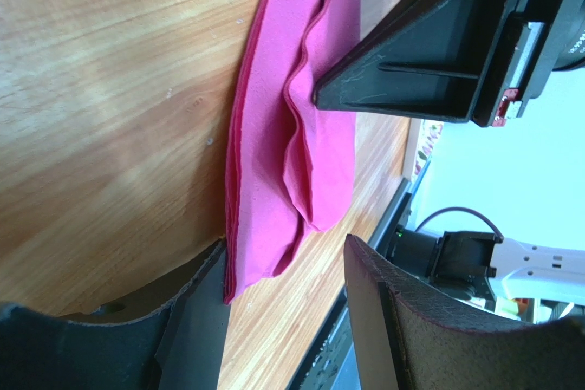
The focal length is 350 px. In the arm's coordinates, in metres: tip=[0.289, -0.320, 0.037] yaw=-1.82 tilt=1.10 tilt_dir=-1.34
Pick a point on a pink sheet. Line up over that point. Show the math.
Pink sheet: pixel (290, 150)
Spot straight below the gripper: (246, 228)
Error right in the image ≈ 0.032 m
Error up in the image ≈ 0.029 m
Image right, in the arm's axes = (cos(yaw), sin(yaw)) = (cos(-1.82), sin(-1.82)) = (-0.247, -0.969)
Image up, in the arm's axes = (-sin(yaw), cos(yaw)) = (0.969, -0.247)
Move = error right · image right + error up · image up = 0.032 · (-0.247, -0.969) + 0.029 · (0.969, -0.247) = (0.020, -0.038) m
Goal = tip + move = (0.289, -0.320) + (0.020, -0.038) = (0.309, -0.358) m
Length of the move = √(0.020² + (-0.038)²) = 0.043 m
Lined up before the move (within 0.02 m)? 0.043 ≥ 0.02, so no
